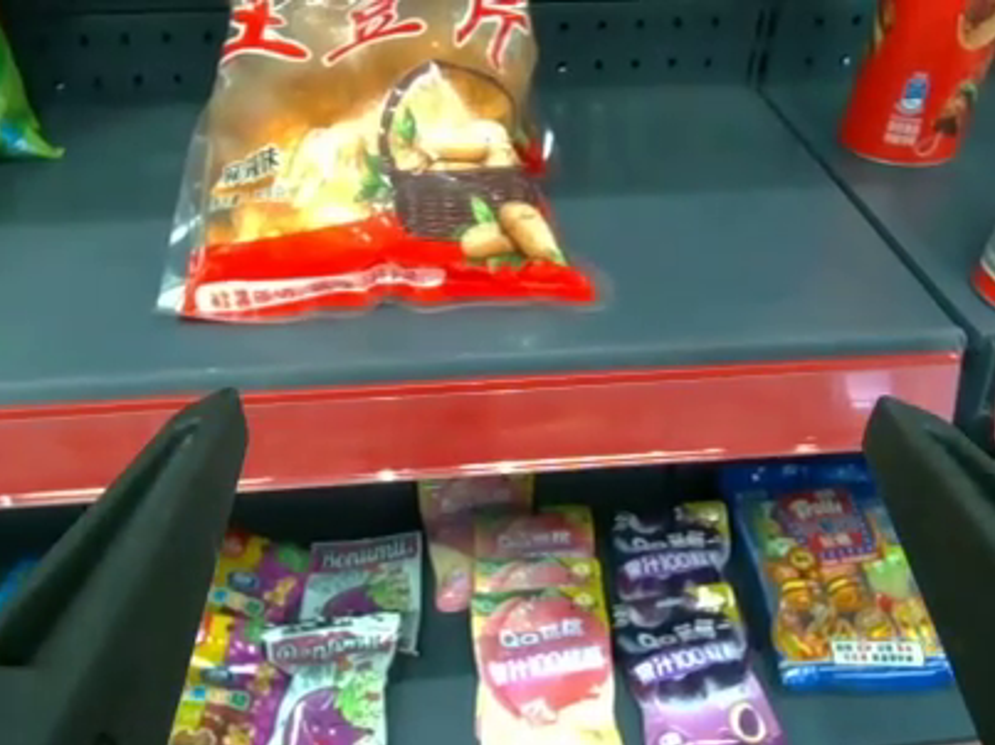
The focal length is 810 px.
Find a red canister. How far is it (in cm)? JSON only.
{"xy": [922, 50], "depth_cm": 41.5}
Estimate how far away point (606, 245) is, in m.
0.390
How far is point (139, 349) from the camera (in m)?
0.327
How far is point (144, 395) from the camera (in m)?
0.311
